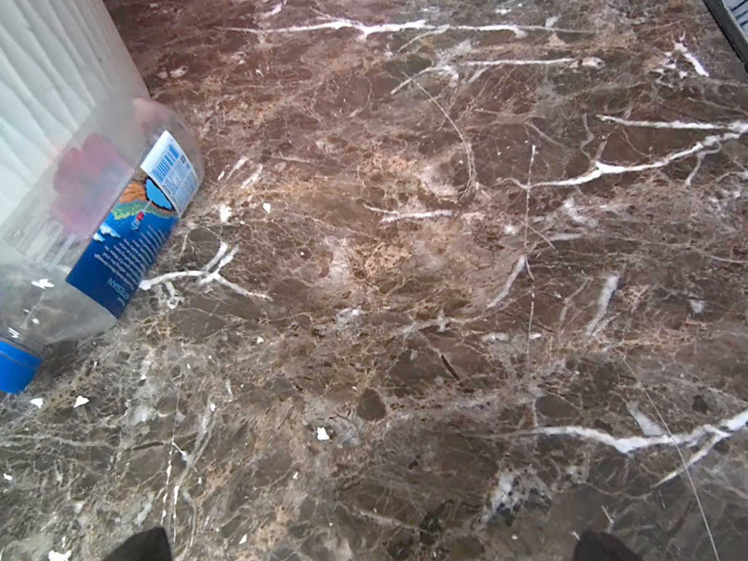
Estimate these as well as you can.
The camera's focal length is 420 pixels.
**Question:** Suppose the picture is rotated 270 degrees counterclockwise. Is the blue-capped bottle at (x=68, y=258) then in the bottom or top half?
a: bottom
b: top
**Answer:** b

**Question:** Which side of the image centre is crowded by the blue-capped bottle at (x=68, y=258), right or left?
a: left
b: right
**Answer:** a

